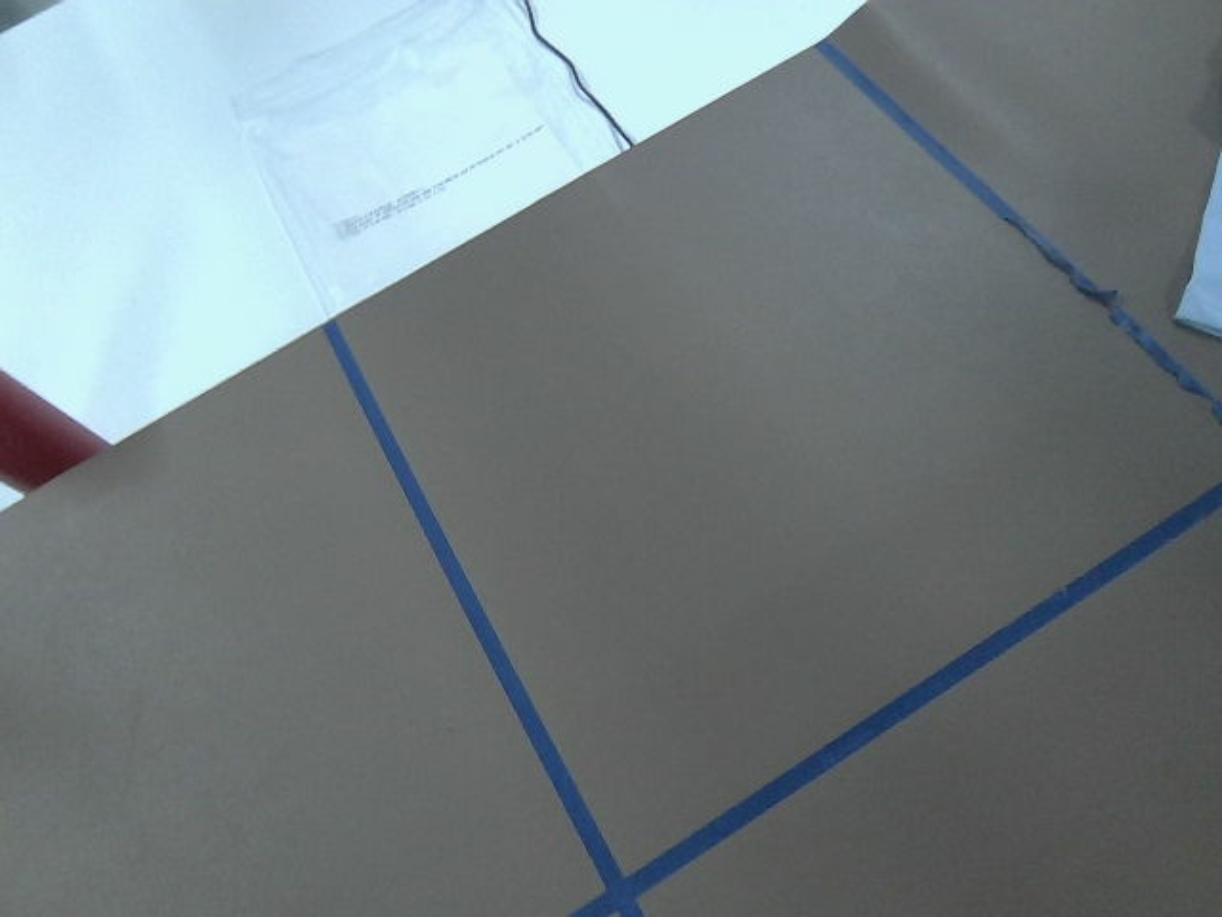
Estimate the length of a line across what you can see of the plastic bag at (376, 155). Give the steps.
Physical size ≈ 28.8 cm
Edges: (279, 211), (551, 55)
Size in pixels = √((551 − 279)² + (211 − 55)²) = 314 px
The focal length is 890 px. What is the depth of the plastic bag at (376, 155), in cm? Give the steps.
Depth = focal length × physical size / size in pixels = 890 × 28.8 / 314 = 81.6 cm
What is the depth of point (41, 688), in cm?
52.0
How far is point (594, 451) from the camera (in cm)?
52.9
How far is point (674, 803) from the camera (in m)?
0.440
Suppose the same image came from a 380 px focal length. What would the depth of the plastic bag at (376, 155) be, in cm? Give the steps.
Depth = focal length × physical size / size in pixels = 380 × 28.8 / 314 = 34.9 cm
